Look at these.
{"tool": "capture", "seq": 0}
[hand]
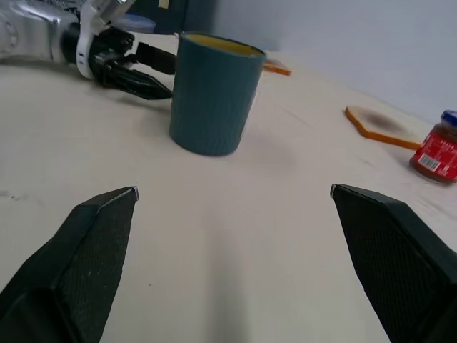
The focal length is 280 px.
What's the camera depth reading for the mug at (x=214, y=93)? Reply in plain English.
The estimated depth of the mug at (x=214, y=93) from the camera is 0.233 m.
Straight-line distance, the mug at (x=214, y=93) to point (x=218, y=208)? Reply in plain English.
A string stretched from the mug at (x=214, y=93) to point (x=218, y=208) would measure 0.095 m.
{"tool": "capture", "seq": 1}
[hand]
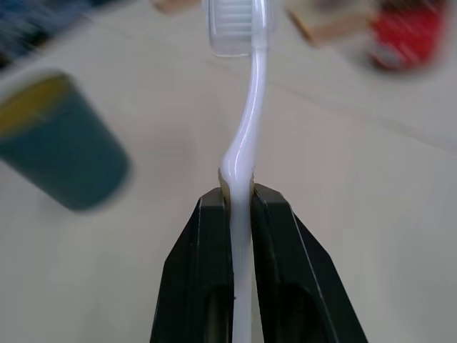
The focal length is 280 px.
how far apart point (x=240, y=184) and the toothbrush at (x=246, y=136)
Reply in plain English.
As the crow flies, point (x=240, y=184) to the toothbrush at (x=246, y=136) is 0.022 m.
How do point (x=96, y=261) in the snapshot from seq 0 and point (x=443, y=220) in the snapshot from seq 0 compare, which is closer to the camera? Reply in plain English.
Of point (x=96, y=261) in the snapshot from seq 0 and point (x=443, y=220) in the snapshot from seq 0, the camera is closer to point (x=96, y=261) in the snapshot from seq 0.
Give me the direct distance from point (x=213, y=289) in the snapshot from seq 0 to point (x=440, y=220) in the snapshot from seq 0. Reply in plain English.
Point (x=440, y=220) in the snapshot from seq 0 lies at a distance from point (x=213, y=289) in the snapshot from seq 0 of about 0.244 m.
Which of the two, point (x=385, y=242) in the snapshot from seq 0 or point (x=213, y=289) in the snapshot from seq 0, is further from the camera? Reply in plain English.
Ranking point (x=385, y=242) in the snapshot from seq 0 and point (x=213, y=289) in the snapshot from seq 0 by depth, the farther comes out as point (x=213, y=289) in the snapshot from seq 0.
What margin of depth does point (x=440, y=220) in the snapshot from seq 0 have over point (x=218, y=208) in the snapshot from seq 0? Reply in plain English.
The difference in camera distance, point (x=440, y=220) in the snapshot from seq 0 minus point (x=218, y=208) in the snapshot from seq 0, is 0.060 m.
